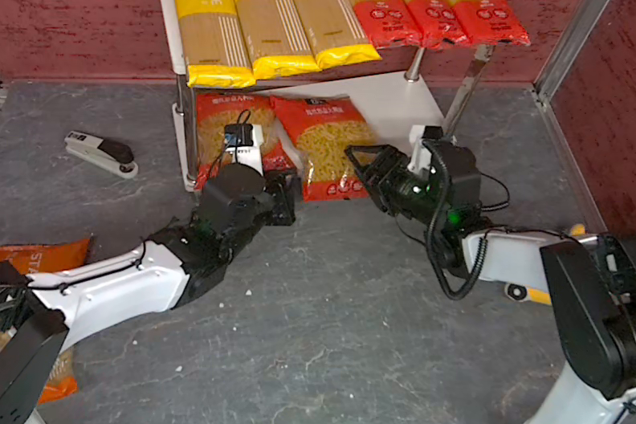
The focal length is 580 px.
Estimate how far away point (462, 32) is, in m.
0.790
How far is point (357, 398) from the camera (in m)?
0.839
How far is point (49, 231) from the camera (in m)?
1.015
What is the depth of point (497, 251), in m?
0.655
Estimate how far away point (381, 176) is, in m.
0.841
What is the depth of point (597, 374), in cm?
50.0
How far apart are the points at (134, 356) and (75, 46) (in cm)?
63.4
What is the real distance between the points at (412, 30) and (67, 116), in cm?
71.3
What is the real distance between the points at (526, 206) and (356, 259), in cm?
33.9
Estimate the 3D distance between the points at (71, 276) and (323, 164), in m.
0.547
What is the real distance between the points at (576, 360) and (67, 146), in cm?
88.5
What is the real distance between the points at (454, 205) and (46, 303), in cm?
52.0
